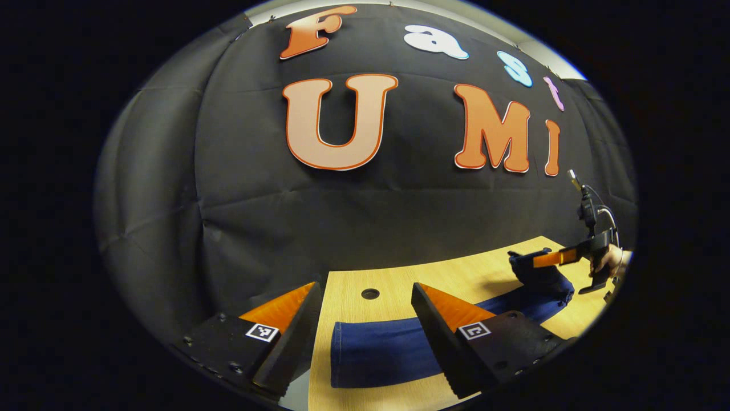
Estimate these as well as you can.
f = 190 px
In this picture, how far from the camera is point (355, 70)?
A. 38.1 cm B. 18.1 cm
A

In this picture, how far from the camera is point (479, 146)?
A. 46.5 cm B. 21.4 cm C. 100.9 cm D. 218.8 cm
A

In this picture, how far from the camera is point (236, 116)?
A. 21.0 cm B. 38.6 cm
B

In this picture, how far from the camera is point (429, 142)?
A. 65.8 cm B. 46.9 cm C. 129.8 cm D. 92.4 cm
B

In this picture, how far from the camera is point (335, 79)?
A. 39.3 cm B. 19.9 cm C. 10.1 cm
A

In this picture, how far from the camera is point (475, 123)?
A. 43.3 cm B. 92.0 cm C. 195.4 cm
A

